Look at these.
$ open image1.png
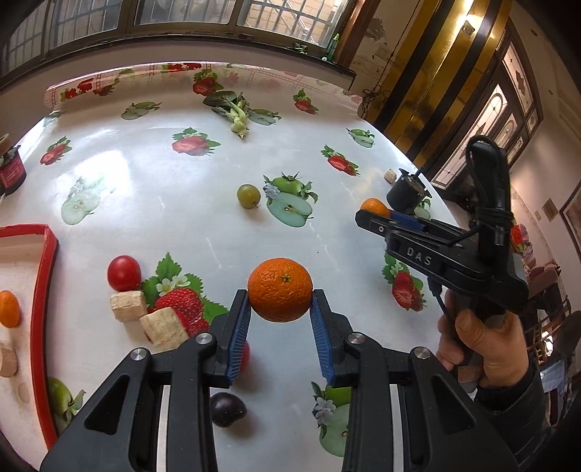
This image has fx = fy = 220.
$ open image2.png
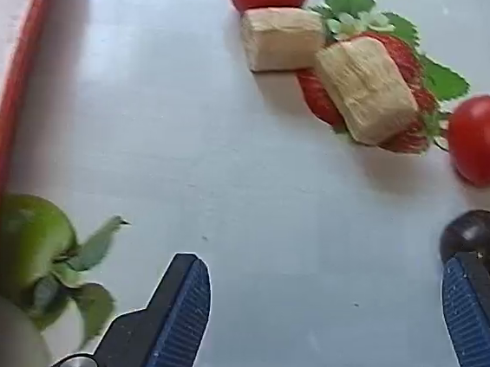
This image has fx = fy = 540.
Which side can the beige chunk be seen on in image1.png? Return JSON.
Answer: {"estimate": "left"}
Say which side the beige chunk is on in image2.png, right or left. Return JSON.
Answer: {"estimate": "right"}
